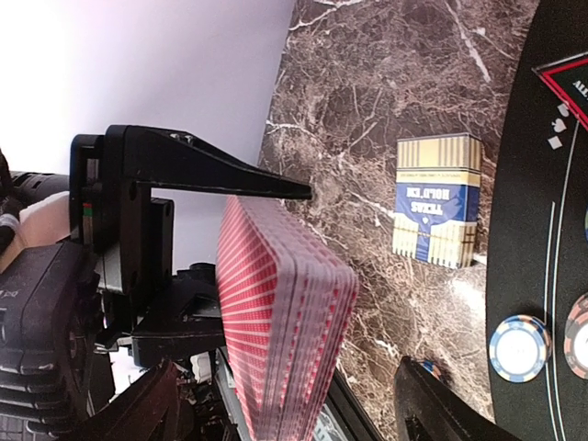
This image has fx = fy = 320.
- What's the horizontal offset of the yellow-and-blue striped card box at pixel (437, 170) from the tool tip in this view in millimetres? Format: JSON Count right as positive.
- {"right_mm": 104}
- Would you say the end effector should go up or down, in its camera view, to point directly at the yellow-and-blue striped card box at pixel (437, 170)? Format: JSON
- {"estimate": "up"}
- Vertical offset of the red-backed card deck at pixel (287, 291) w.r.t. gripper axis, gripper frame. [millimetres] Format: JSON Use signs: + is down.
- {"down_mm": -47}
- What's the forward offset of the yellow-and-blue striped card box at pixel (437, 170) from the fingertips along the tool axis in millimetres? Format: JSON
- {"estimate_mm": 132}
